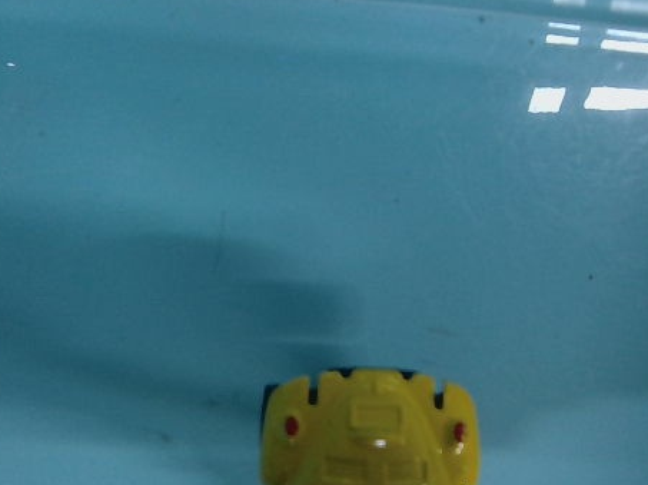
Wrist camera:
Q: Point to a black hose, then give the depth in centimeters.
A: I can't see the black hose here.
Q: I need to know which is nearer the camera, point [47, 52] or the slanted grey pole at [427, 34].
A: I don't see any slanted grey pole in this image.
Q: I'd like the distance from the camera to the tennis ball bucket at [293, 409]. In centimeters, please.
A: I'd need a view that shows the tennis ball bucket, and this one doesn't.
